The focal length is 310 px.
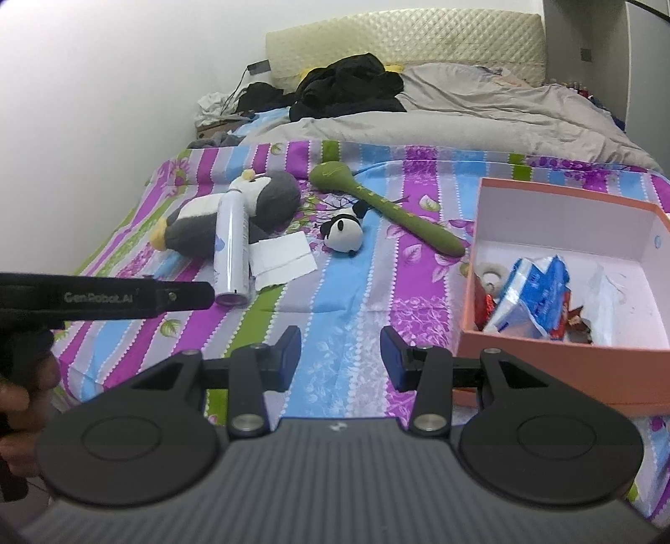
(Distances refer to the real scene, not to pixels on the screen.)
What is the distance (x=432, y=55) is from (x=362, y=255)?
1.693 m

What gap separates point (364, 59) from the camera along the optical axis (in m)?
1.067

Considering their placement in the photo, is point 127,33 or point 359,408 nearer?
point 359,408

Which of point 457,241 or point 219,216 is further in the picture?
point 219,216

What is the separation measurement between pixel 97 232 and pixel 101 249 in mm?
536

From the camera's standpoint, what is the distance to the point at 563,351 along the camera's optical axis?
19.1 cm

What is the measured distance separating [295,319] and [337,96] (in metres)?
0.922

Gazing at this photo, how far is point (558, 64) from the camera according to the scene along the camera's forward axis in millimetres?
1322

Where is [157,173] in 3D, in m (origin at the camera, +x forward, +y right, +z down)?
(0.952, -0.654, -0.315)

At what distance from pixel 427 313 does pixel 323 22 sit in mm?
1962

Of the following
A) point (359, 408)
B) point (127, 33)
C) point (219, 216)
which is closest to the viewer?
point (359, 408)

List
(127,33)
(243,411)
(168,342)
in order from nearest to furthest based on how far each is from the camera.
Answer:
(243,411)
(168,342)
(127,33)

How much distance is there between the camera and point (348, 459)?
1.99 inches

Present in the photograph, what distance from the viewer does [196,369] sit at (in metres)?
0.084

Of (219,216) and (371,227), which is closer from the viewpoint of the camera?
(219,216)

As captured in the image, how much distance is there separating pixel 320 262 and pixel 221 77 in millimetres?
2130

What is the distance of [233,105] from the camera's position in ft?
5.735

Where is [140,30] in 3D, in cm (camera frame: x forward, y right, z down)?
(109.0, -110.8, -128.3)

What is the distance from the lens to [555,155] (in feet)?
2.016

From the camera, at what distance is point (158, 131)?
1438 mm

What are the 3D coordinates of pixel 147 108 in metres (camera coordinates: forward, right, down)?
(1.320, -1.053, -0.836)

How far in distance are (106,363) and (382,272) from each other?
0.486m

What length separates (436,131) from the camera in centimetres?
70.2
